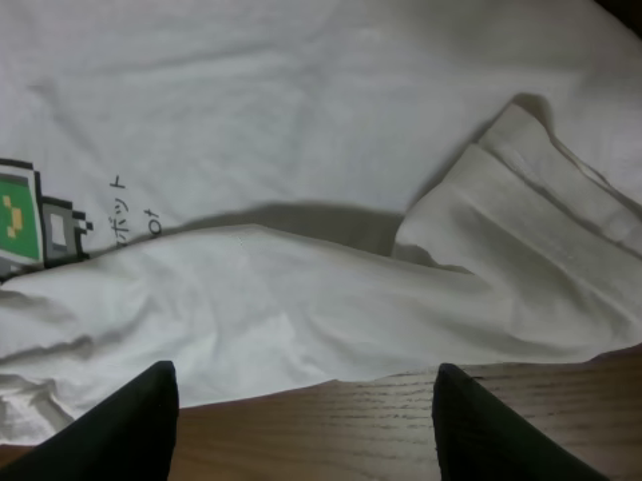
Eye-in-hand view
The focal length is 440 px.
Query: In camera terms, does the TCP go up or down to point at the white garment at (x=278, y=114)? Reply in plain English.
Result: That's a move up.
Query: Could you tell me how far to the left or right the white garment is from the fingers, in inches? Reply in plain English.
Result: 0.6 inches left, roughly.
Query: Determine if the end effector, advanced 13 inches along its pointing direction, would still be short of the white garment. True or false?
Result: False.
